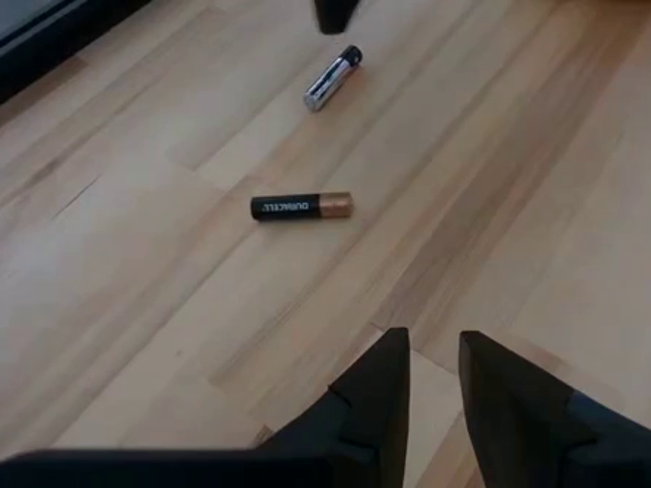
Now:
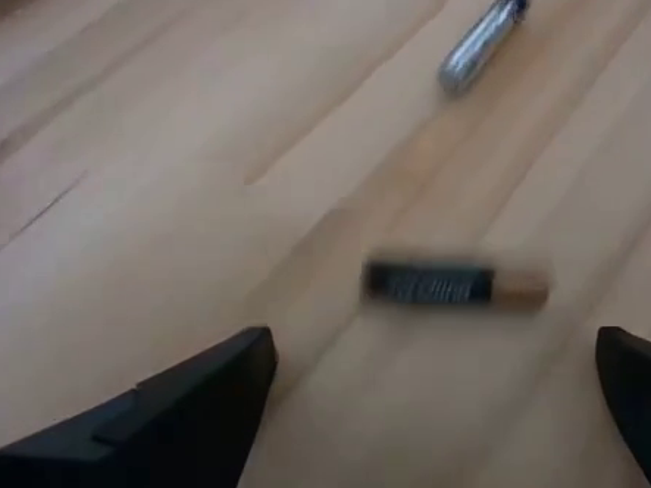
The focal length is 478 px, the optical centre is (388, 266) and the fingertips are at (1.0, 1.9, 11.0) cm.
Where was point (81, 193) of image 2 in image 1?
[98, 186]
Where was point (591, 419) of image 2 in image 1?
[368, 278]
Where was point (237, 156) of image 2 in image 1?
[189, 157]
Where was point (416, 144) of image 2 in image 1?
[291, 139]
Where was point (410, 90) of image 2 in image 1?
[290, 109]
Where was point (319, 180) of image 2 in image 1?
[235, 164]
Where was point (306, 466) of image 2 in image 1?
[211, 314]
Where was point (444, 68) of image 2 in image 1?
[306, 94]
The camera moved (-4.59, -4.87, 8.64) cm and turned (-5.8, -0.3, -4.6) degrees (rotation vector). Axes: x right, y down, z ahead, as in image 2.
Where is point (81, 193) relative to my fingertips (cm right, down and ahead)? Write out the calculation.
In image 1: (98, 186)
Lens distortion: small
Without the rotation = (98, 186) rotated by (5.8, 0.3, 4.6) degrees = (104, 112)
Shift in y = 112 - 193 = -81 px
Pixels from centre = 112 - 266 = -154 px
Depth = (focal length * move down - pixels from centre * move ahead) / shift = (478 * (-4.87) - (-154) * 8.64) / (-81) = (-2327.86 - (-1330.56)) / (-81) = -997.3 / (-81) = 12.3 cm
Right of the camera = (x - centre x) * depth / focal length = (81 - 388) * 12.3 / 478 = -7.9 cm
Down from the camera = (y - centre y) * depth / focal length = (193 - 266) * 12.3 / 478 = -1.9 cm
Offset = (right, down, depth) - fingertips = (-7.9, -1.9, 12.3) - (1.0, 1.9, 11.0) = (-8.9, -3.8, 1.3) cm
Between the fingers? no
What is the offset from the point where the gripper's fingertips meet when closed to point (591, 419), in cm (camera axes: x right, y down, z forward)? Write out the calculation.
In image 1: (368, 278)
Lens distortion: small
Without the rotation = (368, 278) rotated by (5.8, 0.3, 4.6) degrees = (372, 228)
Shift in x = 372 - 591 = -219 px
Pixels from centre = 372 - 388 = -16 px
Depth = (focal length * move right - pixels from centre * move ahead) / shift = (478 * (-4.59) - (-16) * 8.64) / (-219) = (-2194.02 - (-138.24)) / (-219) = -2055.78 / (-219) = 9.4 cm
Right of the camera = (x - centre x) * depth / focal length = (591 - 388) * 9.4 / 478 = 4.0 cm
Down from the camera = (y - centre y) * depth / focal length = (419 - 266) * 9.4 / 478 = 3.0 cm
Offset = (right, down, depth) - fingertips = (4.0, 3.0, 9.4) - (1.0, 1.9, 11.0) = (3.0, 1.1, -1.6) cm
Between the fingers? maybe
